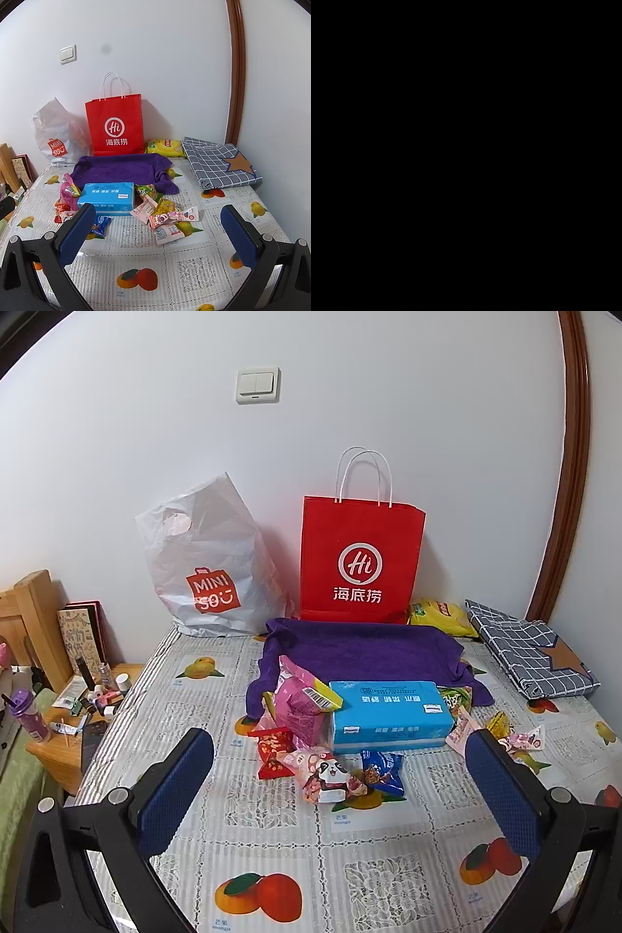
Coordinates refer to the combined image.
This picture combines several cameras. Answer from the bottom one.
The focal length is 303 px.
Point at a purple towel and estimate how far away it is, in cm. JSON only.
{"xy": [360, 653], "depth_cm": 57.1}
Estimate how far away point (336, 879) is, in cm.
22.6
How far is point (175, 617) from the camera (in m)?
0.556
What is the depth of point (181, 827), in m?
0.247
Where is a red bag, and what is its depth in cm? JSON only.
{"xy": [363, 560], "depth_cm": 55.9}
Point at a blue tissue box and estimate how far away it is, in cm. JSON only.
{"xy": [392, 714], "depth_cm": 36.0}
